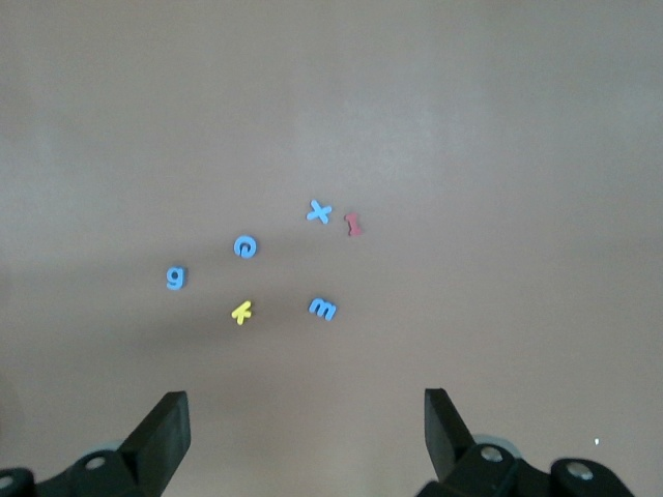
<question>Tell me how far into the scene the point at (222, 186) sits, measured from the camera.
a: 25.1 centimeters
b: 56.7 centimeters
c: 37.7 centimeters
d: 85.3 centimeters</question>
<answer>b</answer>
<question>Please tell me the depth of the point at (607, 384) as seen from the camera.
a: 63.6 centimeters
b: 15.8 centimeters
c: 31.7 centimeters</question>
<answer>a</answer>
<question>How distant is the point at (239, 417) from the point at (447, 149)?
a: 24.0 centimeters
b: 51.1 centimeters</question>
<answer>b</answer>
